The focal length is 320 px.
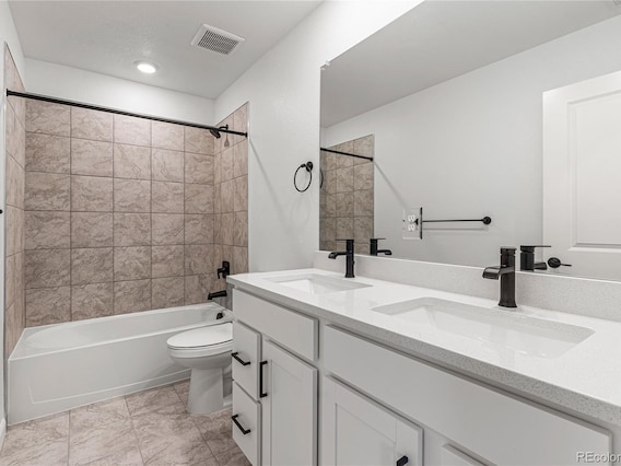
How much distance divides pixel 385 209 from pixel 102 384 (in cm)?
230

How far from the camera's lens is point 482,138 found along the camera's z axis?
120 centimetres

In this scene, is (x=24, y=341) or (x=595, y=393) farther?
(x=24, y=341)

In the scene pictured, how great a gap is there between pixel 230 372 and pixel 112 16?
2.53 meters

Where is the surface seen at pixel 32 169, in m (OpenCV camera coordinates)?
(-2.24, -0.51, 2.50)

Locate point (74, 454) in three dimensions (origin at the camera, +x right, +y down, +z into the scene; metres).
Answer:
(-1.27, 1.19, 1.69)

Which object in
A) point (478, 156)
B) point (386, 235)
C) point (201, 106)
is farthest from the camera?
point (201, 106)

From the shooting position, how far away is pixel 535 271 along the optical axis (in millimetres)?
1051

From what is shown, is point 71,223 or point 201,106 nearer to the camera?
point 71,223

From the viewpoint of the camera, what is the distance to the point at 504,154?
1135mm

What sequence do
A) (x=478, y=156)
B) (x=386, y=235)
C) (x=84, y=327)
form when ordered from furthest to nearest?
(x=84, y=327) > (x=386, y=235) > (x=478, y=156)

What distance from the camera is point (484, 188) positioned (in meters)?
1.18

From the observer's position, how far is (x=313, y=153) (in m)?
1.98

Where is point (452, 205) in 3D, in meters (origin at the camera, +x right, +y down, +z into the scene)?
(0.55, -0.11, 1.29)

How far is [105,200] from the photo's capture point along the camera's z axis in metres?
2.82

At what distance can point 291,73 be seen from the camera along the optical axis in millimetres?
2164

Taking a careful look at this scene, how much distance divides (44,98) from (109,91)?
99cm

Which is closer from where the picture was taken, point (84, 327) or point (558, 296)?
point (558, 296)

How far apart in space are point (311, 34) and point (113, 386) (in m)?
2.75

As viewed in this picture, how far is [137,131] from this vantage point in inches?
117

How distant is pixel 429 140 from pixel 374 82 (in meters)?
0.45

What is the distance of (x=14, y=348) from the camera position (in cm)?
212

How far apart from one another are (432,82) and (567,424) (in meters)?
1.25
